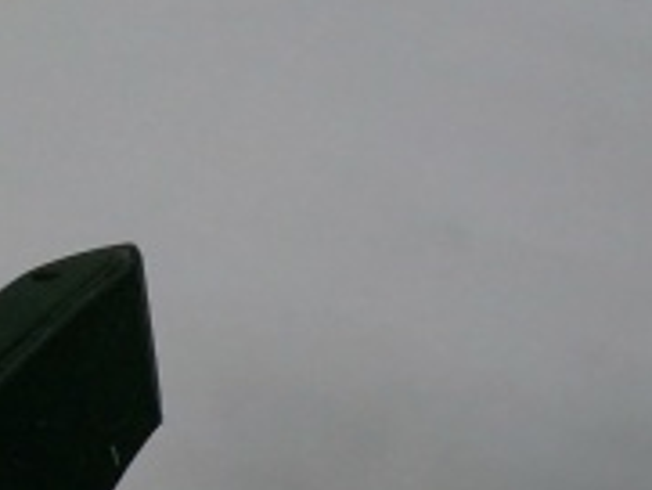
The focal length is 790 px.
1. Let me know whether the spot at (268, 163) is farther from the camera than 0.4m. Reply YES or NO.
NO
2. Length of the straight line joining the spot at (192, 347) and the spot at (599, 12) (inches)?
About 7in
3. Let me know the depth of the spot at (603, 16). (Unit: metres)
About 0.25m
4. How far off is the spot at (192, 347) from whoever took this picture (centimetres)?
About 19cm
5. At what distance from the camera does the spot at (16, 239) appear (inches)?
About 8in
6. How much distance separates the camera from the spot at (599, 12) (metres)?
About 0.25m
